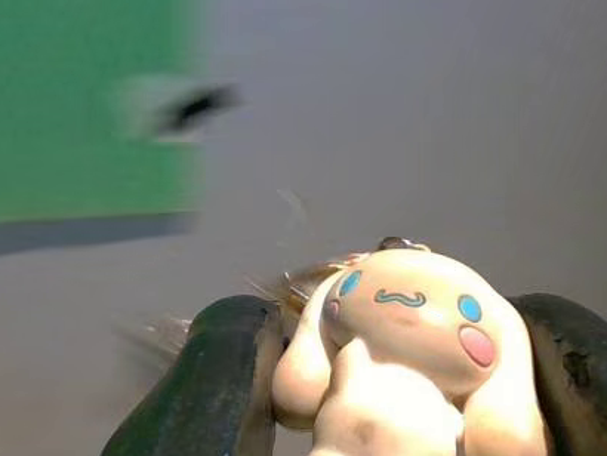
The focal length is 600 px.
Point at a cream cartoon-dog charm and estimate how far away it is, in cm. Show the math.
Pixel: (404, 364)
Edge pixels: (280, 421), (530, 352)
Apparent span = √((530 − 280)² + (421 − 352)²) = 259 px
Physical span ≈ 3.7 cm
Depth = focal length × physical span ÷ apparent span = 600 × 3.7 ÷ 259 = 8.6 cm
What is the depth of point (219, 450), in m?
0.062
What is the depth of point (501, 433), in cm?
7.7
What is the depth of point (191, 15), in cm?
36.5
